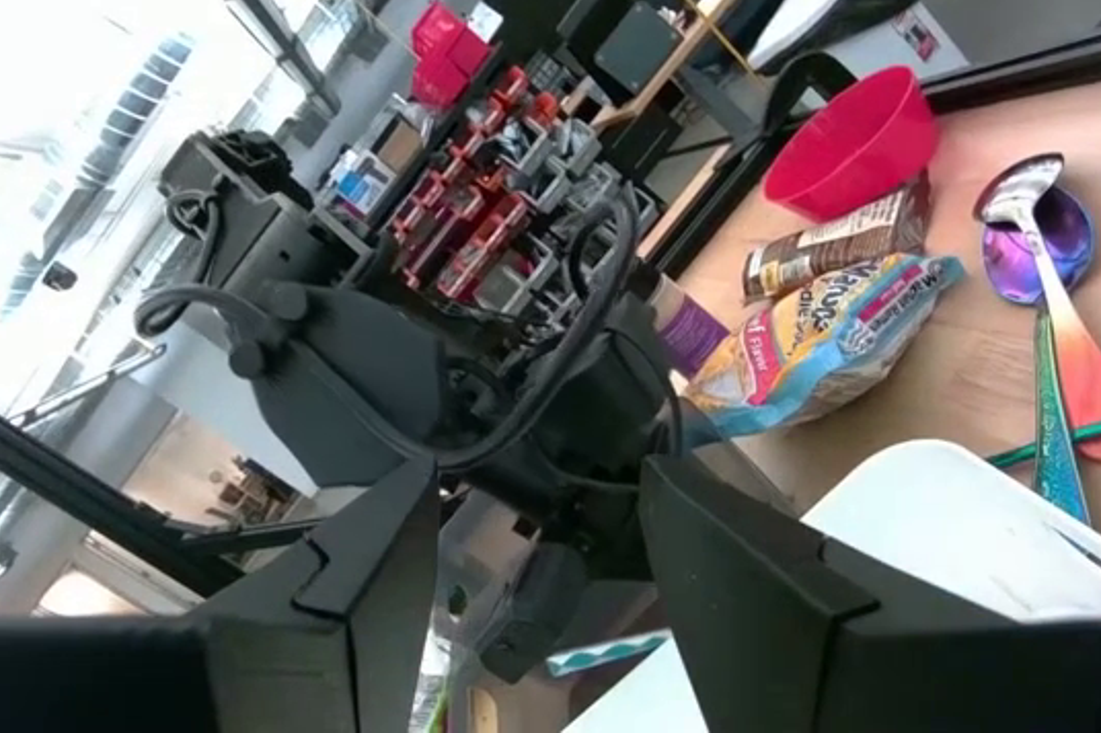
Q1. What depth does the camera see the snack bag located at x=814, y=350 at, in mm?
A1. approximately 300mm

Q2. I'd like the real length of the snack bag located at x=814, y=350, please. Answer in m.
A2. approximately 0.155m

